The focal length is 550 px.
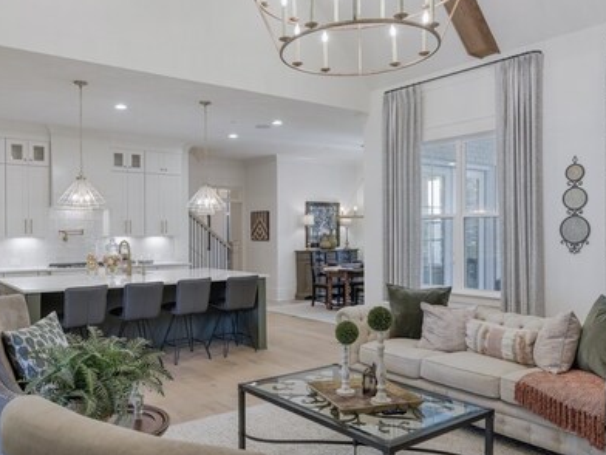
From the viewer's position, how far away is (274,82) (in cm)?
594

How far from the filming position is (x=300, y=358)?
600cm

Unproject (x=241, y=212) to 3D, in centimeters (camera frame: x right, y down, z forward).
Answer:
(-135, -32, 1178)

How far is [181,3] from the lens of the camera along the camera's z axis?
5.12m

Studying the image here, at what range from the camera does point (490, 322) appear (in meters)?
4.31

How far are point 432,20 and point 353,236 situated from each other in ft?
31.1

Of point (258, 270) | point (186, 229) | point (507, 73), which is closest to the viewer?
point (507, 73)

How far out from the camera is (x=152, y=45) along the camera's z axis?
16.3 feet

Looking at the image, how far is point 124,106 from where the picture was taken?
6625 millimetres

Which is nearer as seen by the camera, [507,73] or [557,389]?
[557,389]

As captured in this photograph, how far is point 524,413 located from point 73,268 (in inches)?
256

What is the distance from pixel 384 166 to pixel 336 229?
5060mm

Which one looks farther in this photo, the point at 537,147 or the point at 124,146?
the point at 124,146

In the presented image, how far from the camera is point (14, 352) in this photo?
2.80 m

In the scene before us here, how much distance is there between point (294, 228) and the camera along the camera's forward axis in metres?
11.1

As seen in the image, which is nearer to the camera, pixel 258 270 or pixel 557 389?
pixel 557 389

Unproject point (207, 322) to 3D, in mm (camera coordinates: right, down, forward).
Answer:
(-1145, 1137, 6451)

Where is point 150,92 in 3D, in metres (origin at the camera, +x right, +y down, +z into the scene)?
(-1.61, -1.43, 5.63)

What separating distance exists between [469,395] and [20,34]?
4.35 meters

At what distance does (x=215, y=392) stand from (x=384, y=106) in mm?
4059

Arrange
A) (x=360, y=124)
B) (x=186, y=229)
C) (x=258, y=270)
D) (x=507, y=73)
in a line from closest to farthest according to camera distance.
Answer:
(x=507, y=73) → (x=360, y=124) → (x=186, y=229) → (x=258, y=270)

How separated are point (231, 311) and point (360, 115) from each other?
2986mm

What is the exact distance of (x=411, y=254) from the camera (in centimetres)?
645
